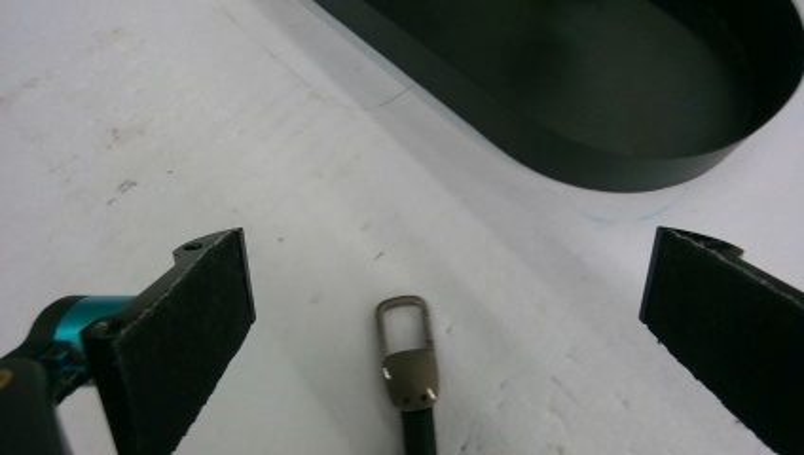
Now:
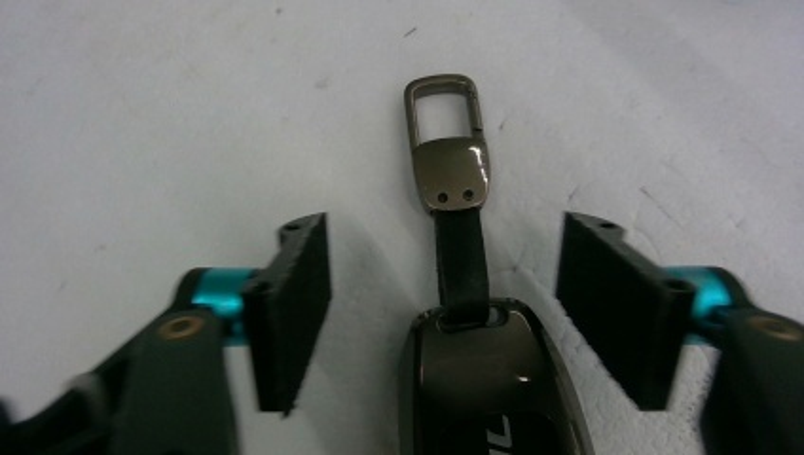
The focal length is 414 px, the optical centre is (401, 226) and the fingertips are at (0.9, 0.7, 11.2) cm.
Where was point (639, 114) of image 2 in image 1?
[548, 317]
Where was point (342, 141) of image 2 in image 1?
[330, 348]
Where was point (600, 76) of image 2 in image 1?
[518, 287]
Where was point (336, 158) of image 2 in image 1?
[326, 362]
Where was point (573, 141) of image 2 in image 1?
[501, 340]
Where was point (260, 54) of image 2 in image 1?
[267, 276]
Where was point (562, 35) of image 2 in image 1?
[489, 255]
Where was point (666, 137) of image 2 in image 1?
[567, 334]
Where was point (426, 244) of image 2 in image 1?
[398, 434]
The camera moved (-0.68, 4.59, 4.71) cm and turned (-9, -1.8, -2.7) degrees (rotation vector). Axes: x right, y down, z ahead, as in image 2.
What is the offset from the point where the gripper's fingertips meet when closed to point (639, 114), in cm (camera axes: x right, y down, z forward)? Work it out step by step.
Same point in image 1: (548, 317)
Lens distortion: small
Corrected for the turn = (548, 317) rotated by (9, 1.8, 2.7) degrees = (556, 258)
Parallax in y = 258 - 114 = 144 px
Pixels from centre = 258 - 226 = 32 px
Depth = (focal length · move down - pixels from centre · move ahead) / parallax = (414 · 4.59 - 32 · 4.71) / 144 = (1900.26 - 150.72) / 144 = 1749.54 / 144 = 12.1 cm
Right of the camera = (x - centre x) · depth / focal length = (639 - 401) · 12.1 / 414 = 7.0 cm
Down from the camera = (y - centre y) · depth / focal length = (114 - 226) · 12.1 / 414 = -3.3 cm
Offset = (right, down, depth) - fingertips = (7.0, -3.3, 12.1) - (0.9, 0.7, 11.2) = (6.1, -4.0, 0.9) cm
Between the fingers? no
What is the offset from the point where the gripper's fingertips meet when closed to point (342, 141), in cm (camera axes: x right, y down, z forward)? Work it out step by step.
Same point in image 1: (330, 348)
Lens distortion: small
Corrected for the turn = (330, 348) rotated by (9, 1.8, 2.7) degrees = (341, 277)
Parallax in y = 277 - 141 = 136 px
Pixels from centre = 277 - 226 = 51 px
Depth = (focal length · move down - pixels from centre · move ahead) / parallax = (414 · 4.59 - 51 · 4.71) / 136 = (1900.26 - 240.21) / 136 = 1660.05 / 136 = 12.2 cm
Right of the camera = (x - centre x) · depth / focal length = (342 - 401) · 12.2 / 414 = -1.7 cm
Down from the camera = (y - centre y) · depth / focal length = (141 - 226) · 12.2 / 414 = -2.5 cm
Offset = (right, down, depth) - fingertips = (-1.7, -2.5, 12.2) - (0.9, 0.7, 11.2) = (-2.6, -3.2, 1.0) cm
Between the fingers? no
